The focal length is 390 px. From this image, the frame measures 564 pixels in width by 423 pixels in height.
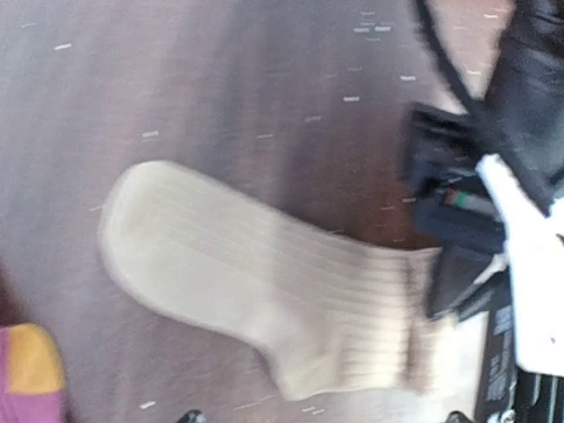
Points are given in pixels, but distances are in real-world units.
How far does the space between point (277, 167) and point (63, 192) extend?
0.139 meters

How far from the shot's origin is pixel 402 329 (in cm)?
20.6

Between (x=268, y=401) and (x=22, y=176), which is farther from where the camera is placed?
(x=22, y=176)

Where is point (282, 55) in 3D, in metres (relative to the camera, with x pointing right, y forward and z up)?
(-0.001, 0.239, 0.100)

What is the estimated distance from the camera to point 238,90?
23.5cm

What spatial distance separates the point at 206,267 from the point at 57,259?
9.9 cm

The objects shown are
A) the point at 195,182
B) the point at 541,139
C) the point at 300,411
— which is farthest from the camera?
the point at 195,182

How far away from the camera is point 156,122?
0.233 m

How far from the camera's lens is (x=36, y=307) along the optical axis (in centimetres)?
21.4

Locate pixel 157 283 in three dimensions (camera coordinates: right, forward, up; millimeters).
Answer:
(-71, 215, -40)

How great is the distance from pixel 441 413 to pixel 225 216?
17.2 cm

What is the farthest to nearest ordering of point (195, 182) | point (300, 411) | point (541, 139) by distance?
point (195, 182) → point (300, 411) → point (541, 139)

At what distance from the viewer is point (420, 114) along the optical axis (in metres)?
0.159

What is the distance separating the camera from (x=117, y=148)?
23.1 centimetres

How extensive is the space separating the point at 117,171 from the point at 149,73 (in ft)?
0.223

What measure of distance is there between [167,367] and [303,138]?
0.155 m

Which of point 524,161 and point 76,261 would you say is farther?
point 76,261

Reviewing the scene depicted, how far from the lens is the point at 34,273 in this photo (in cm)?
21.8

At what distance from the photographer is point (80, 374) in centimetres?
20.6

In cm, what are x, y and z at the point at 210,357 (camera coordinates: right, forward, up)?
(-4.1, 20.7, -8.1)

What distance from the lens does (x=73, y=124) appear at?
23.5 cm

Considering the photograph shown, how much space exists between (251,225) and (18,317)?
168 mm
